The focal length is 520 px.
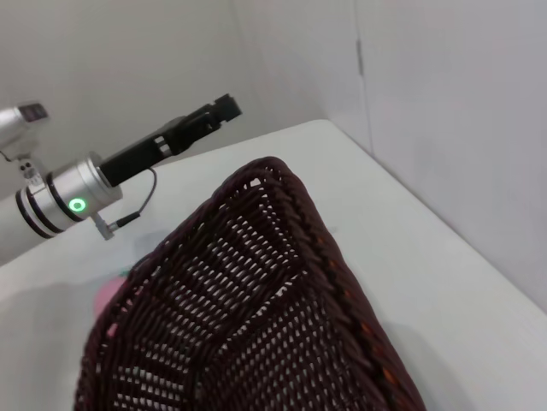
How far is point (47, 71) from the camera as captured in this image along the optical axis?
113.1 cm

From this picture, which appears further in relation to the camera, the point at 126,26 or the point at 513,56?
the point at 126,26

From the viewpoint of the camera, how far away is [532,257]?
1.595ft

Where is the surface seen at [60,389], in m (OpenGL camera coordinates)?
(-0.224, -0.187, -0.535)

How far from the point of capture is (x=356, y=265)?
581 millimetres

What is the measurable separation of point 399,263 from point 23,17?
0.93 meters

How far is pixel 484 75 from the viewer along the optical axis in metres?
0.47

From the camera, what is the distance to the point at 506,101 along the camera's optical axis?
45.2 centimetres

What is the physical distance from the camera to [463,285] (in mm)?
520

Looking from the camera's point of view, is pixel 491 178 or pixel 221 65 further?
pixel 221 65

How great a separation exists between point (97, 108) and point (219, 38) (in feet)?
1.07

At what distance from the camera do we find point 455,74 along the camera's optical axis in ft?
1.68

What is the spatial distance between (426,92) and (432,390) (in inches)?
12.48

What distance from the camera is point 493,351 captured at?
446 mm

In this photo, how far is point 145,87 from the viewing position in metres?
1.22

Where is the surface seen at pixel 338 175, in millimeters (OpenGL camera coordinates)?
(87, 47, -767)

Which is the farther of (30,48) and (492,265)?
(30,48)

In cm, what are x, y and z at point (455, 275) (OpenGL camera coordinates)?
(18.0, -7.0, -53.4)

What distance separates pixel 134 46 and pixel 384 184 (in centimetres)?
71.9

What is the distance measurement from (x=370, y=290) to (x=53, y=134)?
944 millimetres

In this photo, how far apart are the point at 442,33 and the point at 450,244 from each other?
0.22 m
